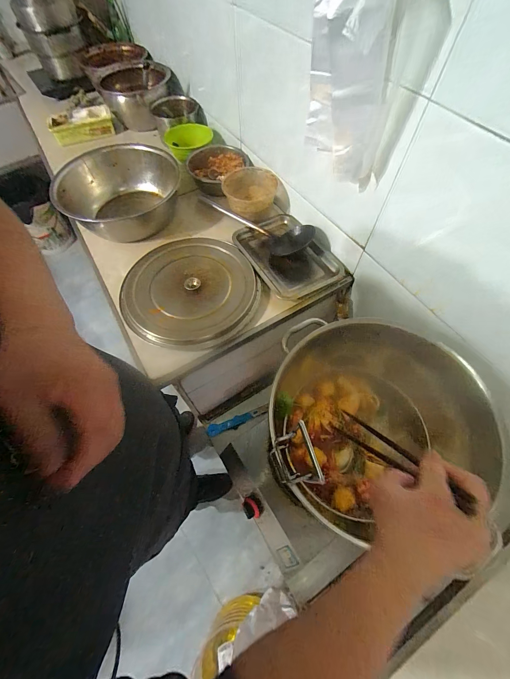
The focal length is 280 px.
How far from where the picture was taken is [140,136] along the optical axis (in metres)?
1.146

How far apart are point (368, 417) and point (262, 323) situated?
0.324m

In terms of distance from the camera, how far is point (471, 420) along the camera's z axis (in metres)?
0.482

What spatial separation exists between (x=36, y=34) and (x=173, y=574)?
228.8 cm

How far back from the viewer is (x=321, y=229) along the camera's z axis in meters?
0.781

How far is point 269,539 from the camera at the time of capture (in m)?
0.776

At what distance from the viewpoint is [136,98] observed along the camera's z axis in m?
1.055

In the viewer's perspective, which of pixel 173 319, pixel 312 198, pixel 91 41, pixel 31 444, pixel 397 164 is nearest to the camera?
pixel 31 444

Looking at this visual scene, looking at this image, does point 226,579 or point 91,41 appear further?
point 91,41

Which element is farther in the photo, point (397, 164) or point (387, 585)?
point (397, 164)

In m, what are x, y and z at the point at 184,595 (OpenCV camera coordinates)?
(-0.264, 0.953, 1.035)

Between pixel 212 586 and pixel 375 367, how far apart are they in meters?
1.097

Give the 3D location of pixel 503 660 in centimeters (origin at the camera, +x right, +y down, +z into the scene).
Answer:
(38.0, 49.1, 42.5)

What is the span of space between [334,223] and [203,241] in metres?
0.378

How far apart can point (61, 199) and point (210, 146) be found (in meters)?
0.505

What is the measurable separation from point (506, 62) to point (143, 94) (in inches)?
45.72

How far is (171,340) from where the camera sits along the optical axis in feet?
2.141

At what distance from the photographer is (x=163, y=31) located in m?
1.015

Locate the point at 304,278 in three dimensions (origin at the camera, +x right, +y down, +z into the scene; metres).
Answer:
(0.136, -0.169, 0.771)

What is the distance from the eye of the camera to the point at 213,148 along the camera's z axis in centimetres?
95.2

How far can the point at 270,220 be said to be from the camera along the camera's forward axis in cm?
86.6

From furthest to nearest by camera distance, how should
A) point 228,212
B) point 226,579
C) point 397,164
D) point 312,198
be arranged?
point 226,579 > point 228,212 > point 312,198 > point 397,164

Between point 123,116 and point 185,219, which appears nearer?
point 185,219
